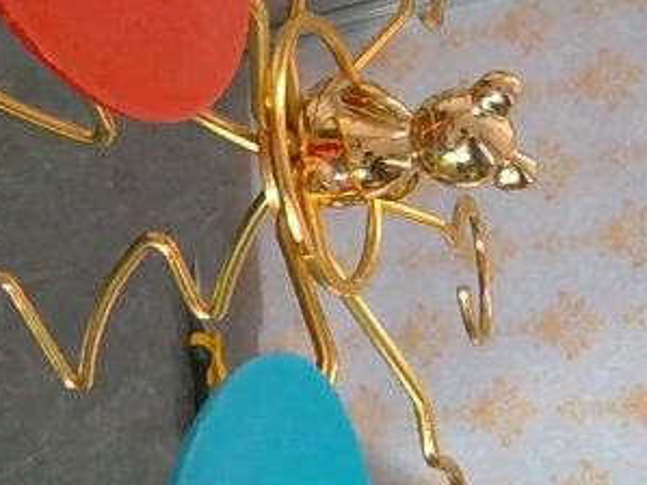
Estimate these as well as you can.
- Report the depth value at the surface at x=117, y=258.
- 62.9 centimeters
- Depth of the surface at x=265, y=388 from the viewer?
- 11.6 centimeters
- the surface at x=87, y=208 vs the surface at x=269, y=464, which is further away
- The surface at x=87, y=208
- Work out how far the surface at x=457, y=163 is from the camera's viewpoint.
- 19.2 centimeters
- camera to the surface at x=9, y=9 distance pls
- 7.5 centimeters
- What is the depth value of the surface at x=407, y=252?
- 84.4 centimeters
